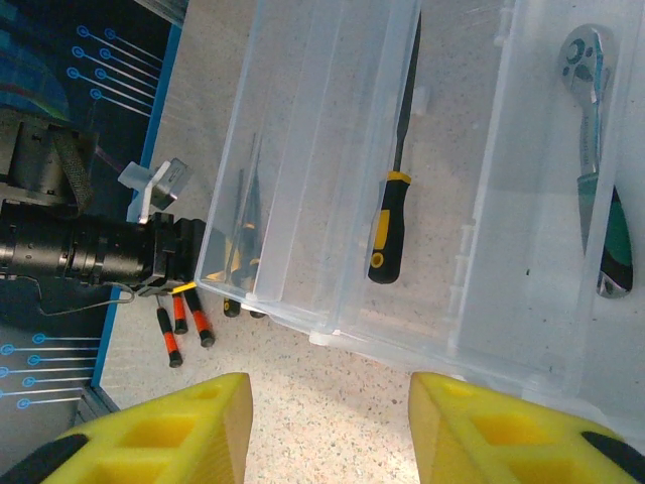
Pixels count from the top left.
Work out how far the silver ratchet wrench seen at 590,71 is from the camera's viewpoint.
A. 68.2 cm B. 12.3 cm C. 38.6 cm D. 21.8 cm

D

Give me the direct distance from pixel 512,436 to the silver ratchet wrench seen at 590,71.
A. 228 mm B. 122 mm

A

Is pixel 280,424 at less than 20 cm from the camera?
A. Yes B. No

B

